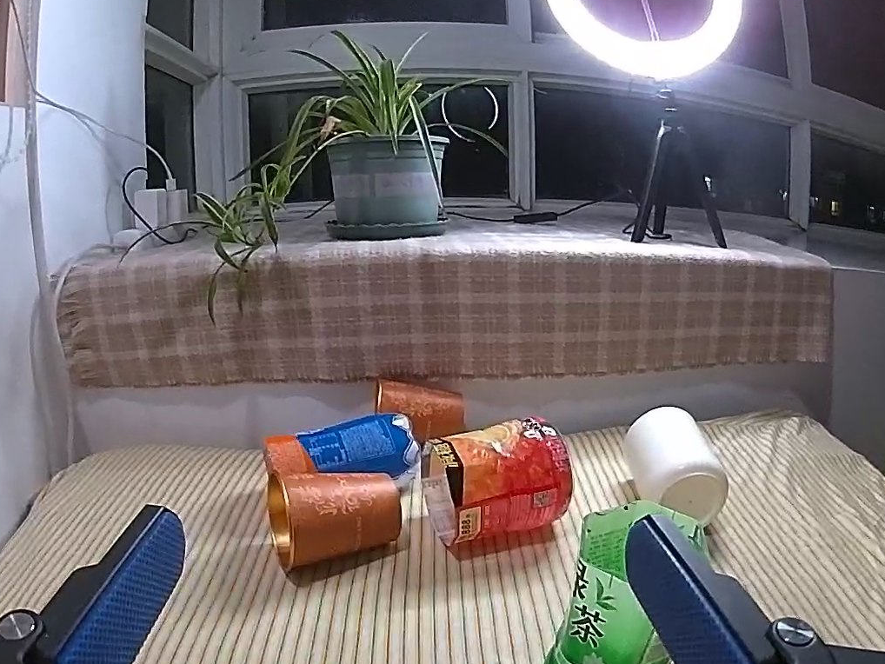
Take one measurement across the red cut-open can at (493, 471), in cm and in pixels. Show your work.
Physical span ≈ 7.9 cm
Opposite edges: (484, 429), (509, 535)
Apparent span = sqrt((509 - 484)^2 + (535 - 429)^2) = 109 px
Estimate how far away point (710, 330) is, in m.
0.53
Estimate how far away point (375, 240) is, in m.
0.58
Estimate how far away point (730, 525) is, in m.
0.37
